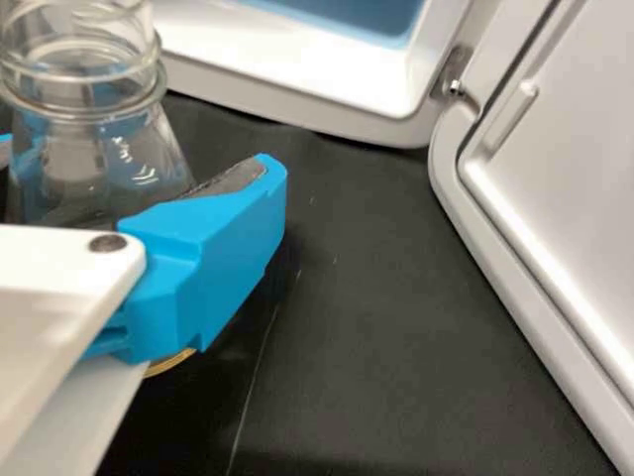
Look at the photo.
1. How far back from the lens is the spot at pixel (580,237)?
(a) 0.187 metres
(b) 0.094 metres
(a)
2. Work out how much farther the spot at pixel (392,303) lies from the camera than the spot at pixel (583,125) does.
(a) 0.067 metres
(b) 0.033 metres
(b)
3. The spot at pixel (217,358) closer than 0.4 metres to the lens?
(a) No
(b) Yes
(b)
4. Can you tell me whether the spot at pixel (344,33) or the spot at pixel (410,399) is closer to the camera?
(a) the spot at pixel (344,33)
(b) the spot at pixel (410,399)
(b)
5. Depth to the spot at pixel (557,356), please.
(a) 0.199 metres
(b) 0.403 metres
(a)
